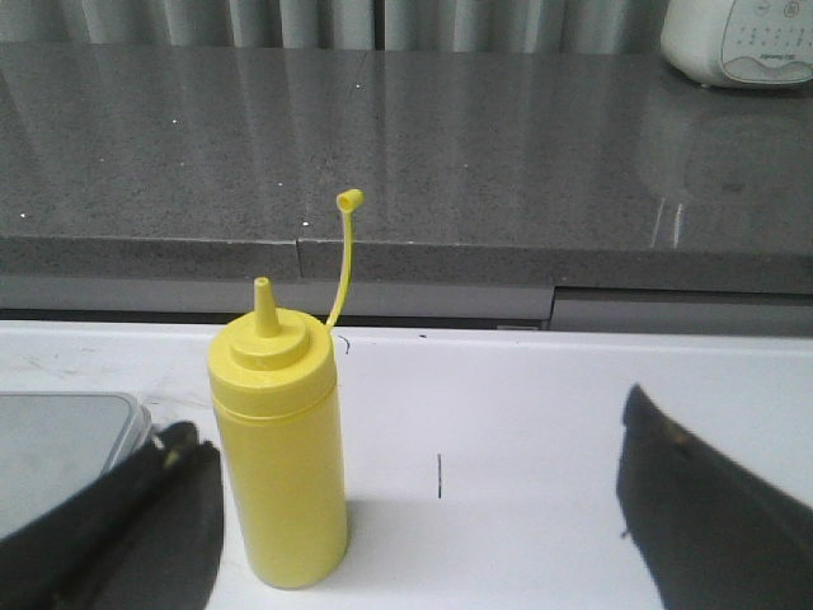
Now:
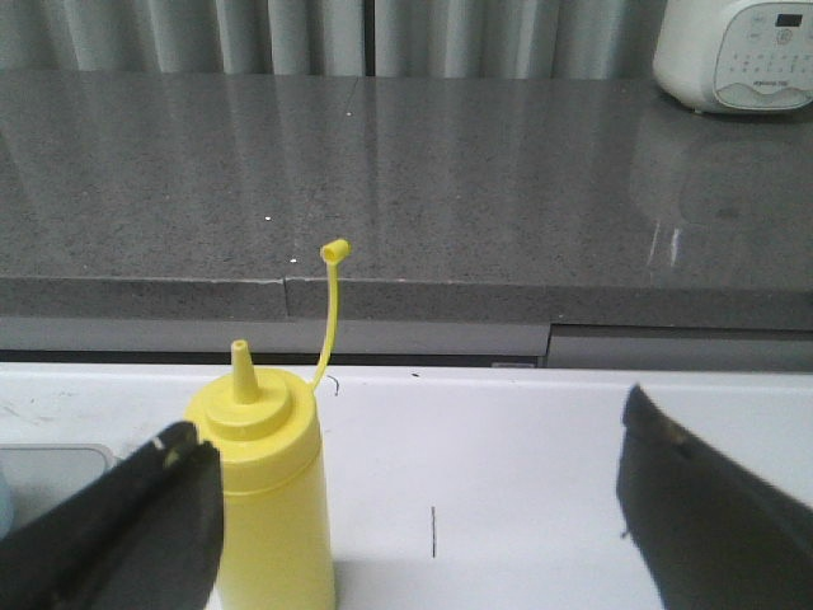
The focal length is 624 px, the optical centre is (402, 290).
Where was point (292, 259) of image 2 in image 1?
[305, 222]
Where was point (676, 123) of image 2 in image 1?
[682, 97]
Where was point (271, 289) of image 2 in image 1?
[284, 250]
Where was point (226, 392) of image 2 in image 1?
[249, 326]
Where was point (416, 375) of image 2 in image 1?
[423, 336]
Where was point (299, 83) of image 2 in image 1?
[308, 56]
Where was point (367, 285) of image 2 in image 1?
[378, 246]
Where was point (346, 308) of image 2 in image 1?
[356, 269]
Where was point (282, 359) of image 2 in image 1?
hidden
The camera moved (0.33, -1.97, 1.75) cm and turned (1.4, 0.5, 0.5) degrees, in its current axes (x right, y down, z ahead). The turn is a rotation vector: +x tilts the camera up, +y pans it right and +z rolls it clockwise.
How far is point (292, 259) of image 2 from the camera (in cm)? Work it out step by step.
Match in image 1: (305, 222)
Lens distortion: small
Without the rotation = (305, 222) rotated by (-1.4, -0.5, -0.5) degrees = (299, 238)
Disparity in y = 238 − 259 = -21 px
Pixels from centre = 238 − 290 = -52 px
Depth = (focal length × move down − pixels from centre × move ahead) / disparity = (624 × (-1.97) − (-52) × 1.75) / (-21) = (-1229.28 − (-91)) / (-21) = -1138.28 / (-21) = 54.2 cm
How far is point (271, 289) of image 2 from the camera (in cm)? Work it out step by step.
Match in image 1: (284, 250)
Lens distortion: small
Without the rotation = (284, 250) rotated by (-1.4, -0.5, -0.5) degrees = (278, 266)
Disparity in y = 266 − 289 = -23 px
Pixels from centre = 266 − 290 = -24 px
Depth = (focal length × move down − pixels from centre × move ahead) / disparity = (624 × (-1.97) − (-24) × 1.75) / (-23) = (-1229.28 − (-42)) / (-23) = -1187.28 / (-23) = 51.6 cm
